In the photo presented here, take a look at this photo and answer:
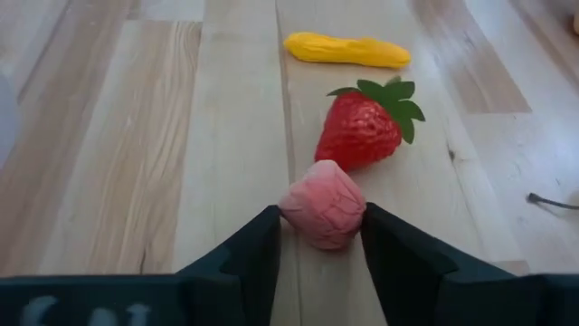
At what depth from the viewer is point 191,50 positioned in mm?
159

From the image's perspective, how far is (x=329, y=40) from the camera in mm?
156

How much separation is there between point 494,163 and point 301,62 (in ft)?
0.354

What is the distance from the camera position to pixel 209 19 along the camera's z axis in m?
0.174

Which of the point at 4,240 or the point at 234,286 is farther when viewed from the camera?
the point at 4,240

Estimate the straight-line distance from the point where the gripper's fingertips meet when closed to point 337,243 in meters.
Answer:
0.012

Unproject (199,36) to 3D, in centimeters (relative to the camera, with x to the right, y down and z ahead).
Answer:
(-5.3, -7.3, 16.6)

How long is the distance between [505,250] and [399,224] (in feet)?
0.204

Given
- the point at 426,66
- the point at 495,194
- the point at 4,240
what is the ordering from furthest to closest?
the point at 426,66, the point at 495,194, the point at 4,240

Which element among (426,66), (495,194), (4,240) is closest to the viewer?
(4,240)

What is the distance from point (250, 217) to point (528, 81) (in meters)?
0.176

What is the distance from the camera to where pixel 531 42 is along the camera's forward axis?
18.7 centimetres

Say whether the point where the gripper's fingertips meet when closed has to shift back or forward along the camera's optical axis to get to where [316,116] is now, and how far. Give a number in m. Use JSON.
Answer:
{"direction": "forward", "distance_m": 0.032}

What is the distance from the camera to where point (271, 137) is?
0.439 feet

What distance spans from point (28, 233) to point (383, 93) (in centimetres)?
13.9

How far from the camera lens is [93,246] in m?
0.104

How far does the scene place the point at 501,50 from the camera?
180 millimetres

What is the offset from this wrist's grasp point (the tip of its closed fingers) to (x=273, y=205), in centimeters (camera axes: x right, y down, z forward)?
(-1.8, -0.4, 0.8)

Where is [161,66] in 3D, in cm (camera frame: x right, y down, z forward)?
(-6.8, -5.2, 15.2)

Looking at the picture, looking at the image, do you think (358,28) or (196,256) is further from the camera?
(358,28)

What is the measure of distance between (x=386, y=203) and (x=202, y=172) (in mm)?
78

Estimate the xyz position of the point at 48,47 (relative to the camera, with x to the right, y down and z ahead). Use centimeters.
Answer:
(-12.8, -6.2, 15.3)

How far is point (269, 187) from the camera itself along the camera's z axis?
12.1 cm

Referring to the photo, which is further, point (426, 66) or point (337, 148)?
point (426, 66)

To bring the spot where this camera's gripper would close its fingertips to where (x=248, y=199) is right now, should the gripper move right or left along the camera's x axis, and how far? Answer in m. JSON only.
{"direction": "left", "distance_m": 0.028}

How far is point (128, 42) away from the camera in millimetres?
159

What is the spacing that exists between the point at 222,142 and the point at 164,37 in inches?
3.17
